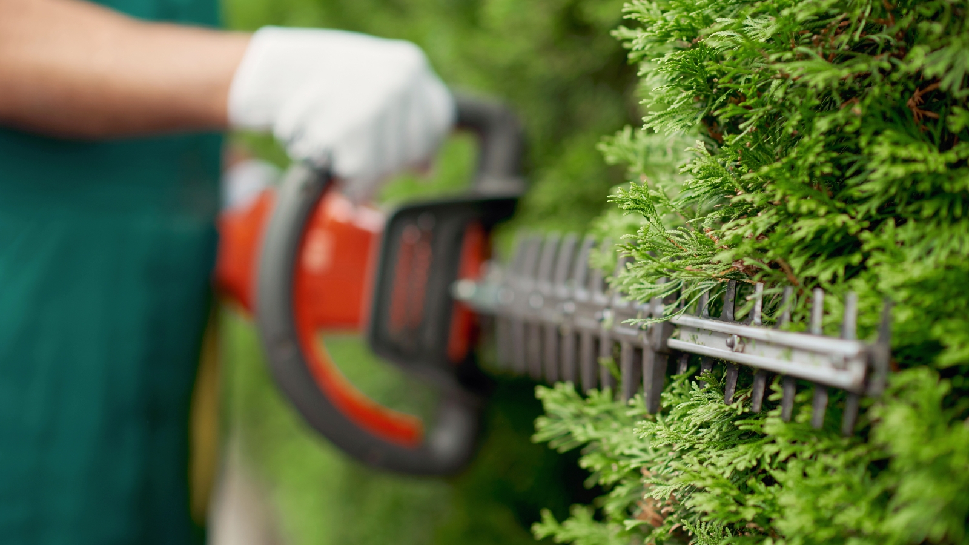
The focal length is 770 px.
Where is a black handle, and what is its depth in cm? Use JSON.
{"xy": [285, 324], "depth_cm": 46.7}
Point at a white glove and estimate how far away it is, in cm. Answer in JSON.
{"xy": [341, 100], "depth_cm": 45.0}
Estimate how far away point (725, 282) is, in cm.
26.2
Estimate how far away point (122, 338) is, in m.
0.46
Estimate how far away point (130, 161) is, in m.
0.46
